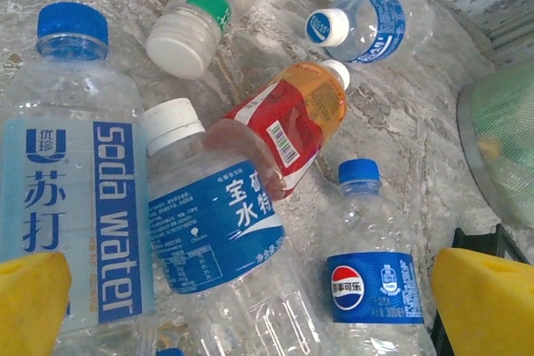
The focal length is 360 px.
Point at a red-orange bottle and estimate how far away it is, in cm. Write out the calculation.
Pixel: (290, 121)
Opposite edges: (260, 89), (322, 144)
Span in pixels = sqrt((322 - 260)**2 + (144 - 89)**2) = 83 px
True span ~ 5.1 cm
Distance from the camera = focal length * true span / span in pixels = 360 * 5.1 / 83 = 22.1 cm
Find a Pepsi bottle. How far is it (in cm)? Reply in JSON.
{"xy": [373, 282], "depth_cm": 22.1}
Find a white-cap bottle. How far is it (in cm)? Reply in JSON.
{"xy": [211, 227], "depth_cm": 15.8}
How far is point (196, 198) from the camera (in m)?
0.159
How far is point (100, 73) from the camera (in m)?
0.155
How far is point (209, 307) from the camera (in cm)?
16.1
